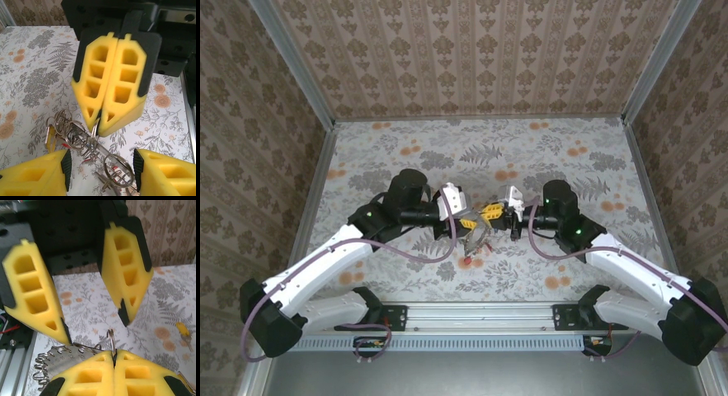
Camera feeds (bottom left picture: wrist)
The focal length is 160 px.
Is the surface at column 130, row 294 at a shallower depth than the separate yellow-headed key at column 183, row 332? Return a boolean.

True

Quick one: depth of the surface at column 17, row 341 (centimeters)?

40.0 centimeters.

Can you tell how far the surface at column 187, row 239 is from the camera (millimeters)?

714 millimeters.

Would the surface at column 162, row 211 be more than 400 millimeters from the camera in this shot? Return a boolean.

True

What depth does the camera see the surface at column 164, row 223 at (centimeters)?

65.8 centimeters.

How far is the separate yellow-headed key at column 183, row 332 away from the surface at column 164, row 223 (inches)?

19.4 inches.

